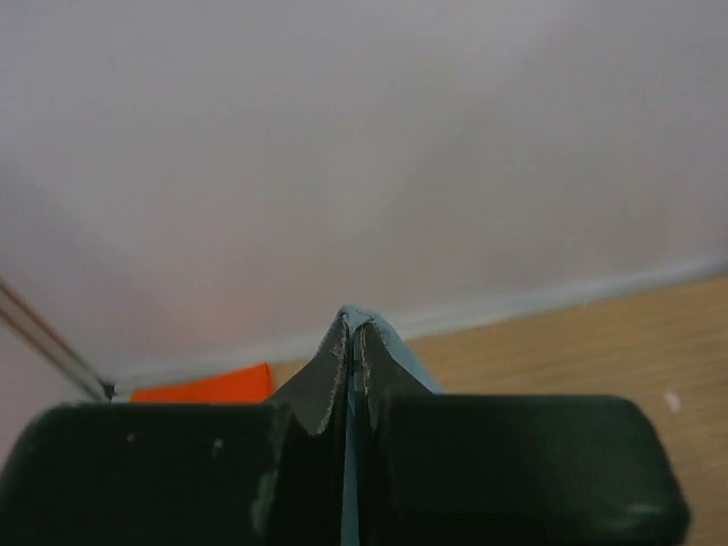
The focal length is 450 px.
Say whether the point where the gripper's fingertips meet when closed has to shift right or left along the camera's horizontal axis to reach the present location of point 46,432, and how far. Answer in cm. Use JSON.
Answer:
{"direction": "left", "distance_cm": 2.0}

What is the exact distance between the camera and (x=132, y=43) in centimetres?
40.3

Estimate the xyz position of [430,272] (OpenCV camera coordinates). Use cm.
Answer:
(10.1, -0.5, 68.9)

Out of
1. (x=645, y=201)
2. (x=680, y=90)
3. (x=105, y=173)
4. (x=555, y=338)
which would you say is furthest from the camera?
(x=555, y=338)

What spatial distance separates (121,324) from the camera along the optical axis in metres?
0.664

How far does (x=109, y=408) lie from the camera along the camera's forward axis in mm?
34

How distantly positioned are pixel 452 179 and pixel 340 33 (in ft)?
0.739

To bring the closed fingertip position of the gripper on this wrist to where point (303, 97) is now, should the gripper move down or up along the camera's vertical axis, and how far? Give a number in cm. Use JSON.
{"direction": "up", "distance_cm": 20.4}

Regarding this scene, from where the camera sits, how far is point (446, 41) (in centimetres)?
44.9

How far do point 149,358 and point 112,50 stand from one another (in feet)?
1.615

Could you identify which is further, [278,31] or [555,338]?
[555,338]

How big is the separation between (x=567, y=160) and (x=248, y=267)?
45.0 cm

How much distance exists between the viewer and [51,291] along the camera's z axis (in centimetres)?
59.5

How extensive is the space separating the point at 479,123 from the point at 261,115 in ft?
0.817

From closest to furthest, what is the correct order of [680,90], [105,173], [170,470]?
[170,470] → [105,173] → [680,90]

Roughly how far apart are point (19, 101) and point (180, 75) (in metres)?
0.153

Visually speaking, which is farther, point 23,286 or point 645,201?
point 645,201

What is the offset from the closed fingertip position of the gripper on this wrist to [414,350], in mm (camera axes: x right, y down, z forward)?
(84, 104, 578)

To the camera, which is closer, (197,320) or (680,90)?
(680,90)

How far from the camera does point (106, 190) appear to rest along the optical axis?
502mm

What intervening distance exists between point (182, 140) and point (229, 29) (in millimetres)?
128

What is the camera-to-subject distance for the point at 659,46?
0.487 m

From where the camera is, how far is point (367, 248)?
2.076 feet

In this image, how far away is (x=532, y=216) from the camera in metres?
0.641

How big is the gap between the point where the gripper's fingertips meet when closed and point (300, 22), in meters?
0.372

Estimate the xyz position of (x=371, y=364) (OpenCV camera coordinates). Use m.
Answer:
(0.001, 0.021, 0.103)

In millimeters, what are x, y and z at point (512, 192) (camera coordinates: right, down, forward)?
(200, -112, 604)
